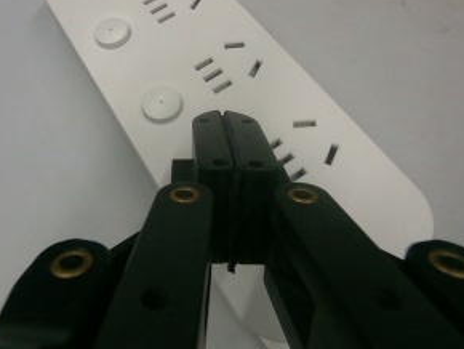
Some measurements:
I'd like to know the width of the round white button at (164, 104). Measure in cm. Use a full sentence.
The round white button at (164, 104) measures 1.5 cm across.
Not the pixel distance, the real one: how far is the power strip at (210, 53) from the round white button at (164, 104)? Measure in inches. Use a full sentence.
The power strip at (210, 53) and the round white button at (164, 104) are 1.1 in apart.
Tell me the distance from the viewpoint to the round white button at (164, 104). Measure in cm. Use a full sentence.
The camera is separated from the round white button at (164, 104) by 12.6 cm.
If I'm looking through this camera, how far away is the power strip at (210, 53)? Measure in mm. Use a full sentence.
From the viewpoint of this photo, the power strip at (210, 53) is 133 mm away.
